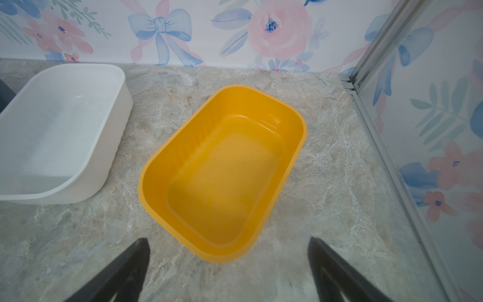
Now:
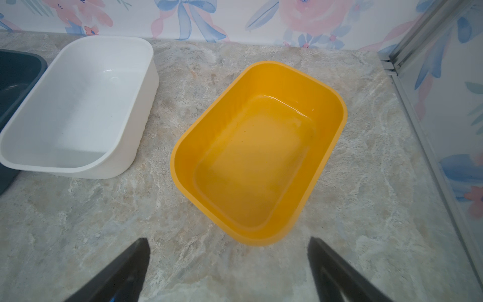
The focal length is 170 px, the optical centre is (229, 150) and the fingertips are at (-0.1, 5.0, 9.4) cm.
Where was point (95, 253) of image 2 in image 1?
[58, 284]
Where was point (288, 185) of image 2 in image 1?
[258, 199]
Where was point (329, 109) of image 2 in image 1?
[292, 126]
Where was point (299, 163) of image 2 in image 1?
[269, 177]
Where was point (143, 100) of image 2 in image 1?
[115, 122]
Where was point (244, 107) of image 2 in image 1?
[218, 126]
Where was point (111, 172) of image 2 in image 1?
[79, 195]
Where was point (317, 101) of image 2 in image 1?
[282, 119]
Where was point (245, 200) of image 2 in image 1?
[217, 217]
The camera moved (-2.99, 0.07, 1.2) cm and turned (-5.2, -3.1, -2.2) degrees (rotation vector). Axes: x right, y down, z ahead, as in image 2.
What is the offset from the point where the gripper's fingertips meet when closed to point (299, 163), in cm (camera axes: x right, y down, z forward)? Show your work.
In image 1: (269, 177)
Lens distortion: small
Corrected for the turn = (269, 177) rotated by (5.2, 3.1, 2.2) degrees = (278, 163)
Parallax in x = 278 - 299 = -21 px
Pixels from centre = 278 - 229 = 49 px
Depth = (focal length * move right - pixels from centre * move ahead) / parallax = (170 * (-2.99) - 49 * 1.2) / (-21) = (-508.3 - 58.8) / (-21) = -567.1 / (-21) = 27.0 cm
Right of the camera: about 11.2 cm
Down from the camera: about 1.9 cm
From the fingertips = (right, down, depth) - fingertips = (11.2, 1.9, 27.0) - (-0.1, 5.0, 9.4) = (11.3, -3.1, 17.6) cm
Would closing now pinch that exact spot? no
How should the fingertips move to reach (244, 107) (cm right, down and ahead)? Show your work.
In image 1: (218, 126)
Lens distortion: small
Corrected for the turn = (218, 126) rotated by (5.2, 3.1, 2.2) degrees = (228, 110)
Parallax in x = 228 - 244 = -16 px
Pixels from centre = 228 - 229 = -1 px
Depth = (focal length * move right - pixels from centre * move ahead) / parallax = (170 * (-2.99) - (-1) * 1.2) / (-16) = (-508.3 - (-1.2)) / (-16) = -507.1 / (-16) = 31.7 cm
Right of the camera: about 2.8 cm
Down from the camera: about -7.5 cm
From the fingertips = (right, down, depth) - fingertips = (2.8, -7.5, 31.7) - (-0.1, 5.0, 9.4) = (2.9, -12.5, 22.3) cm
Would closing now pinch that exact spot? no
